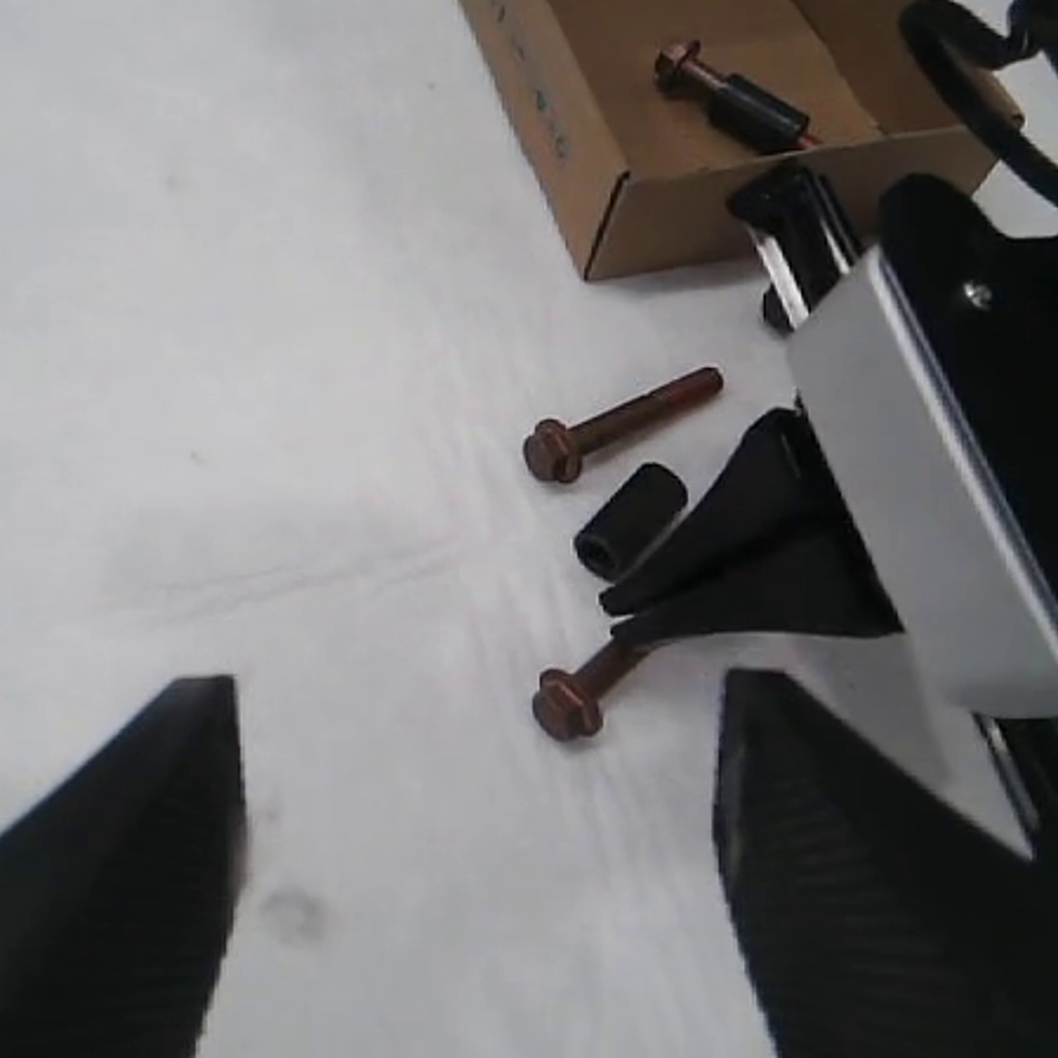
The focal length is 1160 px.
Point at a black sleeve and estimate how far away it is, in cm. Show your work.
Position in the image: (627, 521)
Edges: (585, 566), (675, 476)
Apparent span = sqrt((675 - 585)^2 + (566 - 476)^2) = 127 px
True span ≈ 3.8 cm
Depth = focal length * true span / apparent span = 1160 * 3.8 / 127 = 34.7 cm
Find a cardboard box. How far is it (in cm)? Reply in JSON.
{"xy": [559, 90], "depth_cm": 38.3}
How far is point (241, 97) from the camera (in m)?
0.42
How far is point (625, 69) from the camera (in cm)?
45.2
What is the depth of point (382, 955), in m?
0.27
